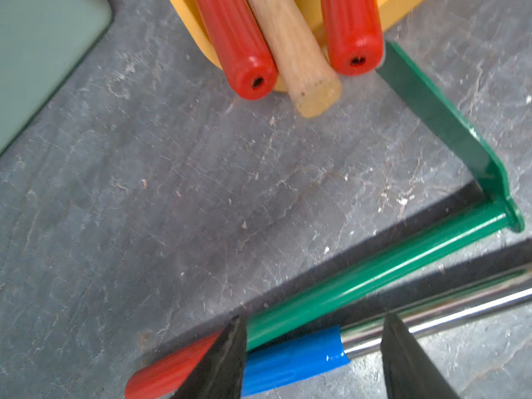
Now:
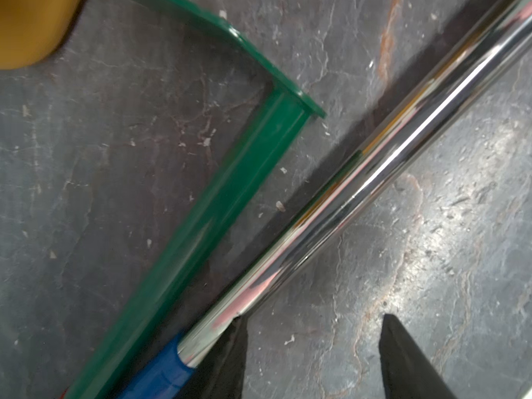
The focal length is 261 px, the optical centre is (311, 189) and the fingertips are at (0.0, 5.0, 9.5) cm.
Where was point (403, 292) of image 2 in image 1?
[513, 369]
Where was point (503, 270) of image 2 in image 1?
out of view
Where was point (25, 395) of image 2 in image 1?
[169, 315]
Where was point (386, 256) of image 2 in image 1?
[510, 338]
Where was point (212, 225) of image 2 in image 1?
[402, 265]
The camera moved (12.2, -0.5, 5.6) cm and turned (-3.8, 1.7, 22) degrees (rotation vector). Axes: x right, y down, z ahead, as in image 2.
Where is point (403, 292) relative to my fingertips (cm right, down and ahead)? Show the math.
Same point in image 1: (513, 369)
Lens distortion: small
Corrected for the turn = (513, 369) rotated by (3.8, -1.7, -22) degrees = (541, 260)
Parallax in x = 541 - 403 = 138 px
Pixels from centre = 541 - 311 = 230 px
Depth = (focal length * move right - pixels from centre * move ahead) / parallax = (261 * 12.2 - 230 * 5.6) / 138 = (3184.2 - 1288) / 138 = 1896.2 / 138 = 13.7 cm
Right of the camera ~ 4.8 cm
Down from the camera ~ 5.1 cm
From the fingertips = (right, down, depth) - fingertips = (4.8, 5.1, 13.7) - (0.0, 5.0, 9.5) = (4.8, 0.1, 4.2) cm
Is that point where the fingertips would close? no
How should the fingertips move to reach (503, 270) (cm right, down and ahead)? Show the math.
Same point in image 1: out of view, so can't triangulate
Depth by eye ~ 13.2 cm
Right of the camera ~ 9.7 cm
Down from the camera ~ 3.9 cm
From the fingertips = (right, down, depth) - fingertips = (9.7, 3.9, 13.2) - (0.0, 5.0, 9.5) = (9.7, -1.1, 3.7) cm
Is that point where the fingertips would close? no
